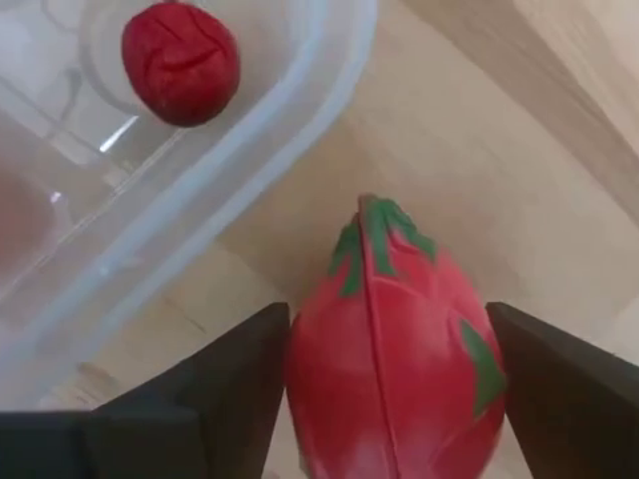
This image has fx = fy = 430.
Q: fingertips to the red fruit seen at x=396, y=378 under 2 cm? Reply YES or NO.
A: NO
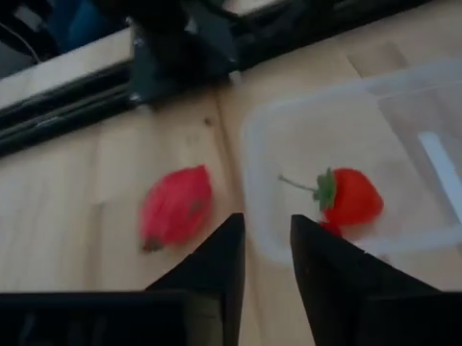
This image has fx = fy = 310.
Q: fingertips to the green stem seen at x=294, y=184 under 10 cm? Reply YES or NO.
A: NO
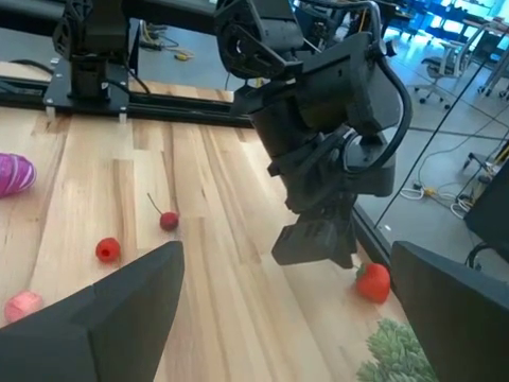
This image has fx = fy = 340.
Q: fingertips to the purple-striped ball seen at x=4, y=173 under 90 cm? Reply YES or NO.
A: YES
